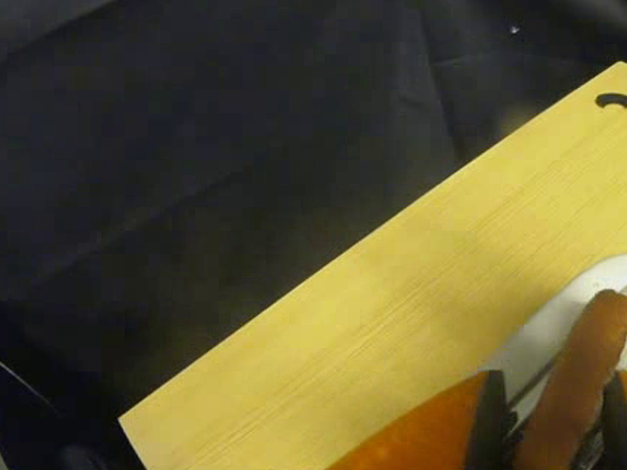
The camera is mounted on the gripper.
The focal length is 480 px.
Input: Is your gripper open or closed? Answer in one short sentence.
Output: My gripper is open, with its black fingers apart.
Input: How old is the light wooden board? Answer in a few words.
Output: Can't tell from the photo.
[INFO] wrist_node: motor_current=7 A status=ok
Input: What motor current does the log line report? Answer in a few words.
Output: 7 A
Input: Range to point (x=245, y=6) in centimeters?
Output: Approx. 57.8 cm
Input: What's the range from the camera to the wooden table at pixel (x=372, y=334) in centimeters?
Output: Approx. 39.2 cm
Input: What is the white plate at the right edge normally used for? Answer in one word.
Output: Serving
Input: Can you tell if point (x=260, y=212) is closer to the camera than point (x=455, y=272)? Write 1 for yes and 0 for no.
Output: 0
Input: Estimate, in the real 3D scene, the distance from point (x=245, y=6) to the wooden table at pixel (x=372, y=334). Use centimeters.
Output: Approx. 48.6 cm
